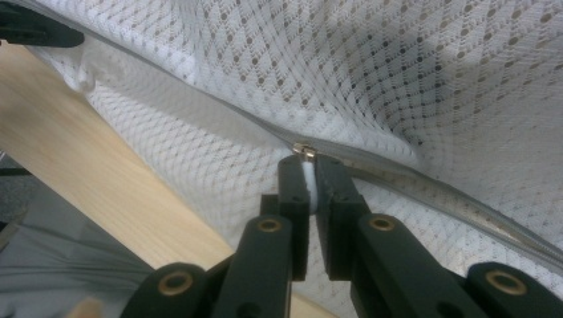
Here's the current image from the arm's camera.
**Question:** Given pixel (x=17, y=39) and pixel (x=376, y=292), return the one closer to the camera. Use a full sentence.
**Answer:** Checking pixel (x=17, y=39) against pixel (x=376, y=292), the one with less depth is pixel (x=376, y=292).

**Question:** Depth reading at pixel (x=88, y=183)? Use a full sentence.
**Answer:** The estimated depth of pixel (x=88, y=183) from the camera is 8.3 inches.

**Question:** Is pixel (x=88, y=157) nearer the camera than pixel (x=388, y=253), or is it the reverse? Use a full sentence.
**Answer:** In the comparison between pixel (x=88, y=157) and pixel (x=388, y=253), the closer to the camera is pixel (x=388, y=253).

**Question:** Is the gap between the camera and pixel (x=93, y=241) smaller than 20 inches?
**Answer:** yes

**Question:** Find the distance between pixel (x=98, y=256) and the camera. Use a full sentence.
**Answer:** The camera depth at pixel (x=98, y=256) is 9.5 inches.

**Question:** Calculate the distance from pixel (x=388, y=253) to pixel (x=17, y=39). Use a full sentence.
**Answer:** The estimated distance from pixel (x=17, y=39) to pixel (x=388, y=253) is 8.1 inches.

